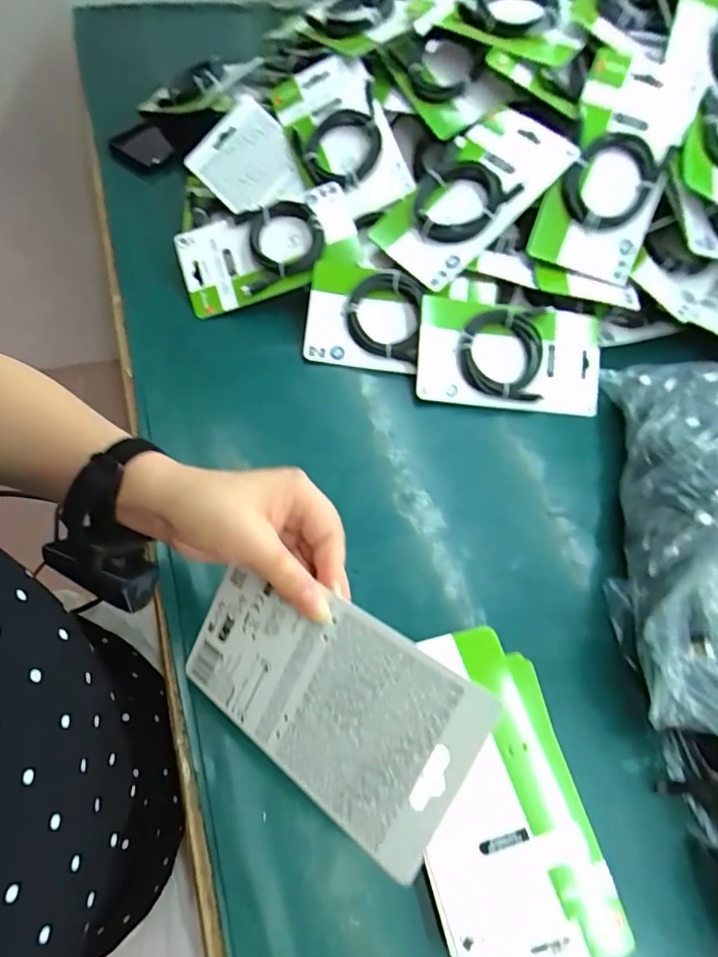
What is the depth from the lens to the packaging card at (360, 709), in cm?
27.3
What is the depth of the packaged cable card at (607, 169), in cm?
47.4
